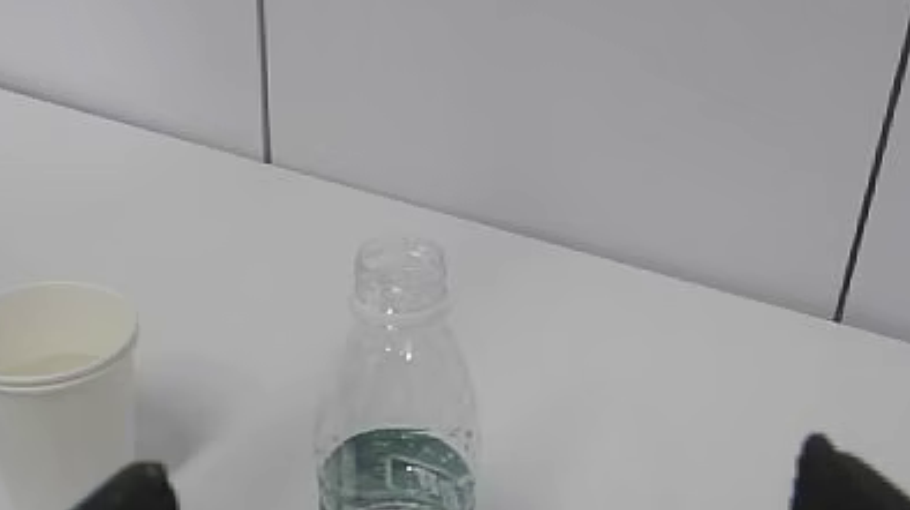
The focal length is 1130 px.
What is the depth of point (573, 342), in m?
0.651
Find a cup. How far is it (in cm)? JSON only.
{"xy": [47, 391], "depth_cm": 45.7}
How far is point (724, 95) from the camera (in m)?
0.655
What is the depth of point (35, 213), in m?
0.762
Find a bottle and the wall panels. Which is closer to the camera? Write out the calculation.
Bottle: at (398, 469), depth ≈ 38.6 cm
Wall panels: at (585, 8), depth ≈ 67.0 cm
Compare the depths: 38.6 < 67.0
Closer to the camera: bottle
